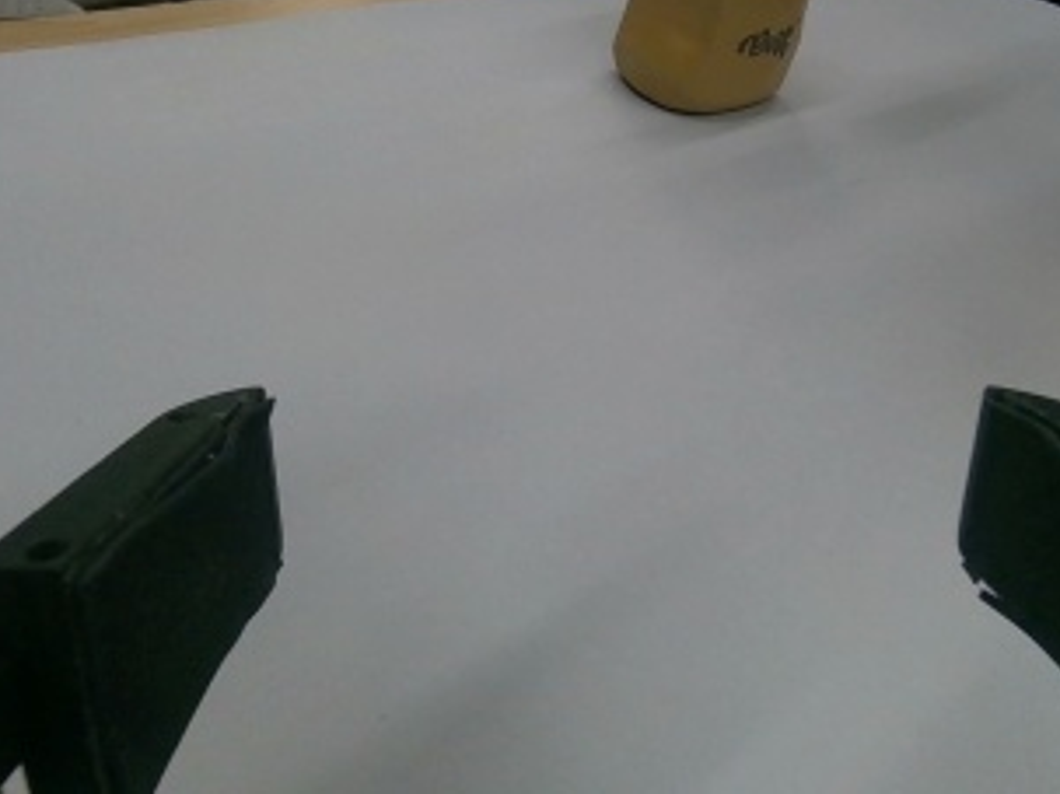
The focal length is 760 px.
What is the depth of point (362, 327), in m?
0.22
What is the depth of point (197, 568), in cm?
7.5
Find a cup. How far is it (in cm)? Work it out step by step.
Location: (711, 15)
Edge pixels: (617, 33), (799, 33)
Apparent size = 799 - 617 = 182 px
Actual size ≈ 8.0 cm
Distance from the camera = focal length × actual size / apparent size = 760 × 8.0 / 182 = 33.4 cm
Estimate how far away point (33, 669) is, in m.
0.06
